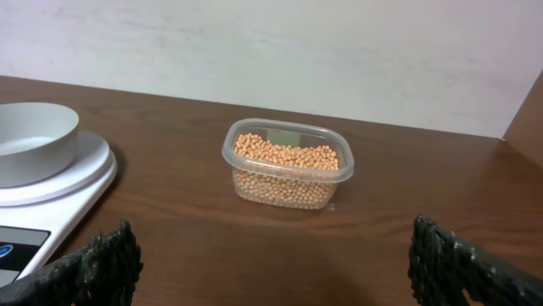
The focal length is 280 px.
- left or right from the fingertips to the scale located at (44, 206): left
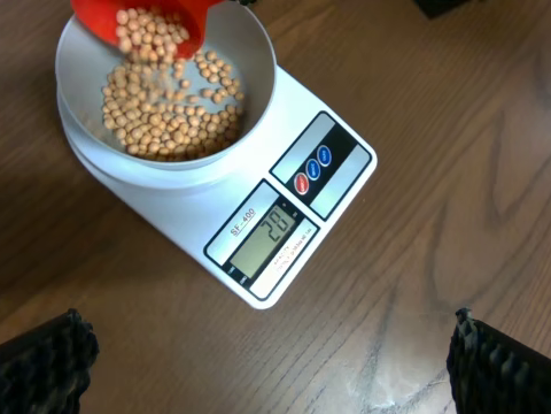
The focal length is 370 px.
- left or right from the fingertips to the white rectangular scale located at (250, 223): left
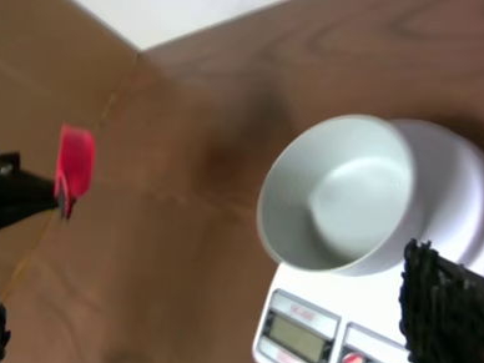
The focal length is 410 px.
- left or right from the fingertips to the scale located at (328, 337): right
